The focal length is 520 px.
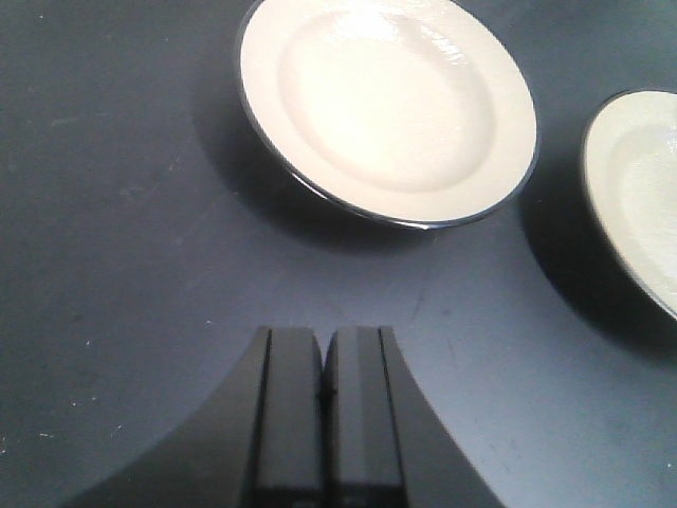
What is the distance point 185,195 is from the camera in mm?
350

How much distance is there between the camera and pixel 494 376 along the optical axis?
344 millimetres

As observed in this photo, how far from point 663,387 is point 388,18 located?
334mm

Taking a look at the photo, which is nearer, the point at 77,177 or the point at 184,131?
the point at 77,177

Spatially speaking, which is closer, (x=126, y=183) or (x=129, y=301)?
(x=129, y=301)

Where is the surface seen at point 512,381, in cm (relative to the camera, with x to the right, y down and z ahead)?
(12.3, 9.8, 34.5)

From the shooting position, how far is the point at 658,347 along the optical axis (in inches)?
15.15

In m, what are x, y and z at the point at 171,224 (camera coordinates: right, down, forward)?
(-0.099, -0.004, 0.338)

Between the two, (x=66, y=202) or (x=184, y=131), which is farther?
(x=184, y=131)

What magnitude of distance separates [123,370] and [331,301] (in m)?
0.130

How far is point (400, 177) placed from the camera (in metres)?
0.352

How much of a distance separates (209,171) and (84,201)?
0.268ft

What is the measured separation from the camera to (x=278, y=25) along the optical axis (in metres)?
0.361

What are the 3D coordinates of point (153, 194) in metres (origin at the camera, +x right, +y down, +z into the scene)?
(-0.113, -0.025, 0.345)

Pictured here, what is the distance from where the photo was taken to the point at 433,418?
0.279ft

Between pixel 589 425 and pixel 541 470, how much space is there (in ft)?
0.162

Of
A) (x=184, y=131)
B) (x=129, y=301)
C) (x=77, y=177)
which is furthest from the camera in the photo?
(x=184, y=131)

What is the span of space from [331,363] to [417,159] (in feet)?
0.922

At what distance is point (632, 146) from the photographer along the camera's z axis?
0.423m

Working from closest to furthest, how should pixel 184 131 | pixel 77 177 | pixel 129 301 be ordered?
pixel 129 301 < pixel 77 177 < pixel 184 131

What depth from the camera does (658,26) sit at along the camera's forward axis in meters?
0.581

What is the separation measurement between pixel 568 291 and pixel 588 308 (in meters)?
0.018

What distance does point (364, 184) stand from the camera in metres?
0.327
